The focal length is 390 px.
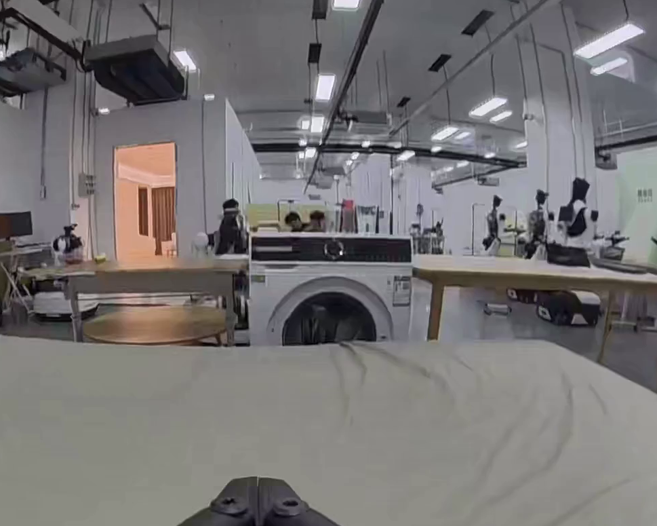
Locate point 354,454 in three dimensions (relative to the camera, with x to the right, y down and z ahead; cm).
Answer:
(4.1, 24.9, 46.8)

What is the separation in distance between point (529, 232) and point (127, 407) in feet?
18.734

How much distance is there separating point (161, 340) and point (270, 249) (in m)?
0.597

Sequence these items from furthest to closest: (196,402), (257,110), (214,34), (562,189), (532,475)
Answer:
(257,110), (214,34), (562,189), (196,402), (532,475)

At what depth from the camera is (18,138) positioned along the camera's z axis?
4.532 m

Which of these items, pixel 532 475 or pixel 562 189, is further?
pixel 562 189

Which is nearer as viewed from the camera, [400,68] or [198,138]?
[198,138]

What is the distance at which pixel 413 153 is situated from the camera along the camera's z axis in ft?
25.849

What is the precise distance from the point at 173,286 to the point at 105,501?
1.191 m

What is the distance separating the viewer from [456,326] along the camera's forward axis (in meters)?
3.798

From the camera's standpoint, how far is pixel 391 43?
7.935m

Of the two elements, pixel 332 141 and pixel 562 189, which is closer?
pixel 562 189

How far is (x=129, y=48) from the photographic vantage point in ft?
14.034

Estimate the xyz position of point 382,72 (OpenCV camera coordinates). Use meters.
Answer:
(1.443, -4.602, 8.725)

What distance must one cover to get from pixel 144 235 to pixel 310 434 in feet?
22.863

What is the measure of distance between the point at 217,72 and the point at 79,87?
3.661 metres

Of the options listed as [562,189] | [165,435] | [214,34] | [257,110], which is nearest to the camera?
[165,435]

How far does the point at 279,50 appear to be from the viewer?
8.098 m

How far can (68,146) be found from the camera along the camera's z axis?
16.405 ft

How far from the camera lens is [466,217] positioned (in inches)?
294.46

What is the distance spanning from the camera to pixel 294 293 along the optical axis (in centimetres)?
135.2

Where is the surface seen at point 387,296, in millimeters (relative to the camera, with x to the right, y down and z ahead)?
(215, 119, 1391)

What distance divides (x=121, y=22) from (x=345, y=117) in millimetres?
5030
